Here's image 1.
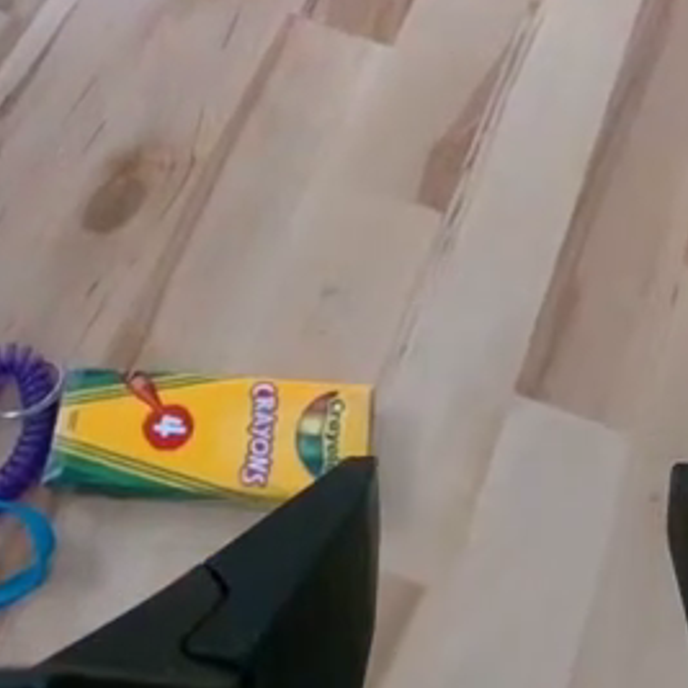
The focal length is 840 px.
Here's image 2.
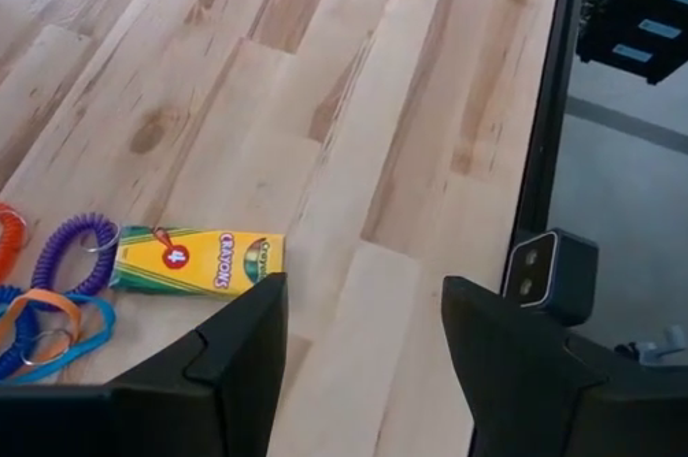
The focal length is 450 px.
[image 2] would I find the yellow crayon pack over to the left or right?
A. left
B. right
A. left
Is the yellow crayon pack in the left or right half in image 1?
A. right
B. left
B. left
